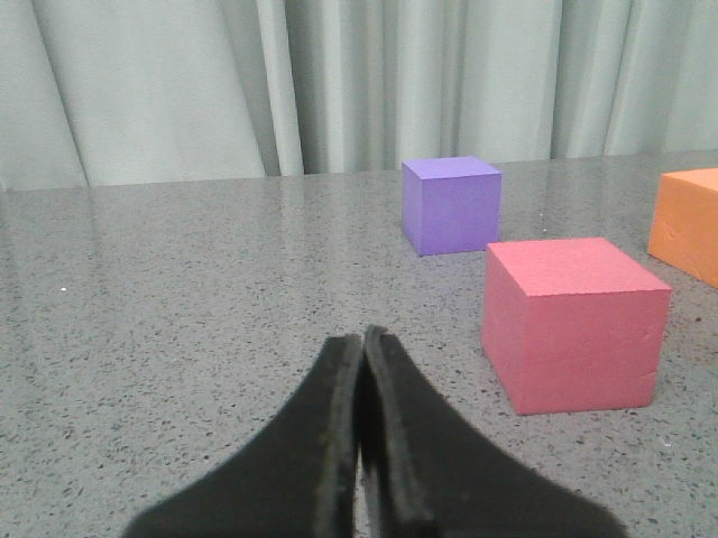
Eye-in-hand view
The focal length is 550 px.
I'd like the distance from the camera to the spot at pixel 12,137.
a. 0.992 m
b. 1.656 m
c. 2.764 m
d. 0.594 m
d
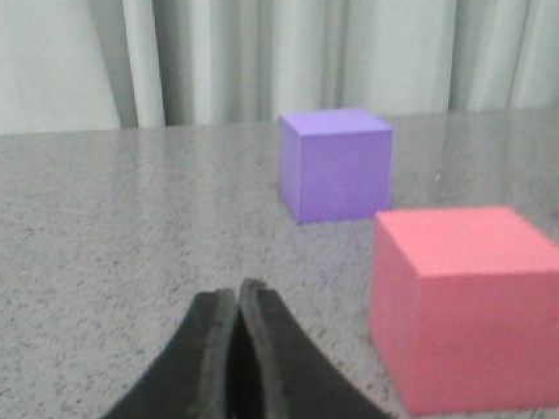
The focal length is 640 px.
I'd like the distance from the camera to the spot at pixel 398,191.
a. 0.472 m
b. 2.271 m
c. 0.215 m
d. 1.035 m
a
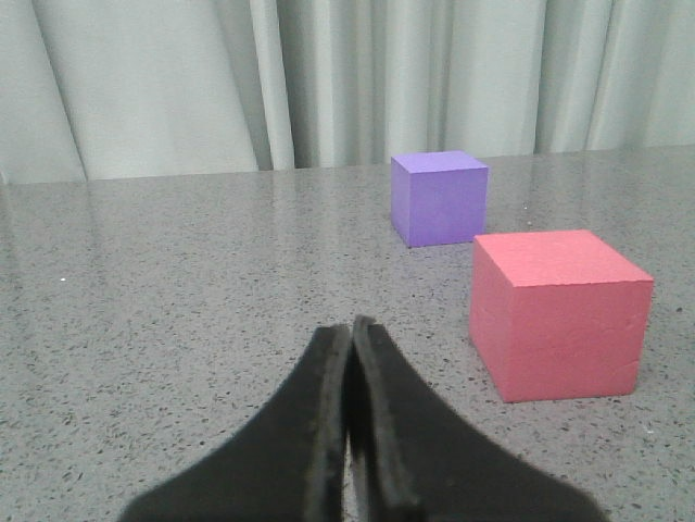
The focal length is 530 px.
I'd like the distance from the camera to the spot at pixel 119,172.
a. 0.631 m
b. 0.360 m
a
